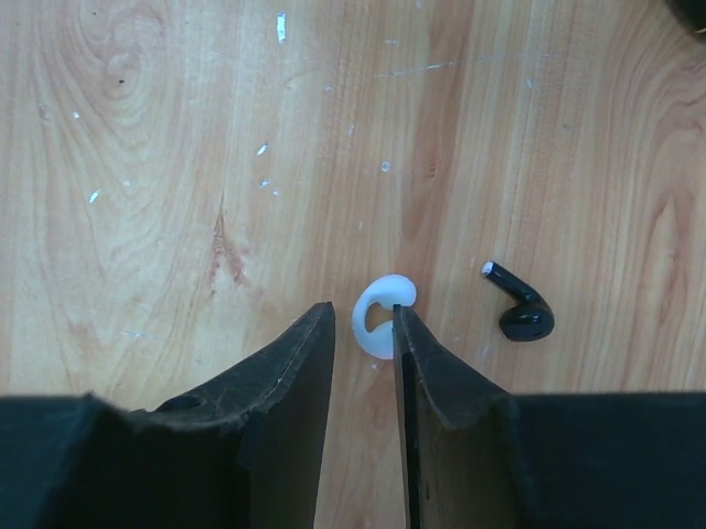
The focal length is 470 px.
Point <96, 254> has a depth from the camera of 0.156 metres.
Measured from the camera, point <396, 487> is 0.175 metres away.
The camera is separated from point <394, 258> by 0.162 metres.
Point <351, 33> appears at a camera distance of 0.151 metres.
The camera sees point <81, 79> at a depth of 0.148 metres.
